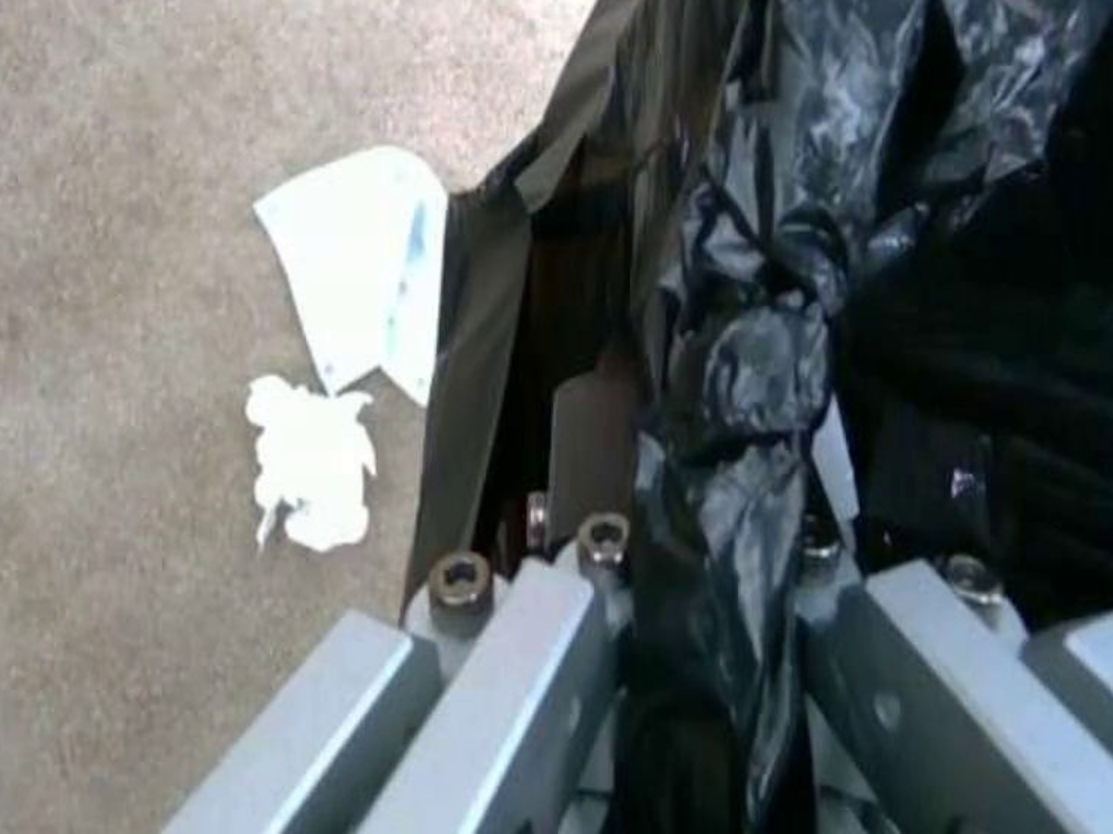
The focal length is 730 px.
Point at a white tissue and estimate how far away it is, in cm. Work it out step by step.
Position in the image: (317, 446)
Endpoints: (260, 465), (374, 458)
Span in the image = sqrt((374 - 260)^2 + (465 - 458)^2) = 114 px
Real span ≈ 5.6 cm
Depth = focal length * real span / span in the image = 730 * 5.6 / 114 = 35.9 cm
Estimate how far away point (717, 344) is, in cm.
9.6
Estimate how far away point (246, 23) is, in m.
0.396
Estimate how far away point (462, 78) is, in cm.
47.0
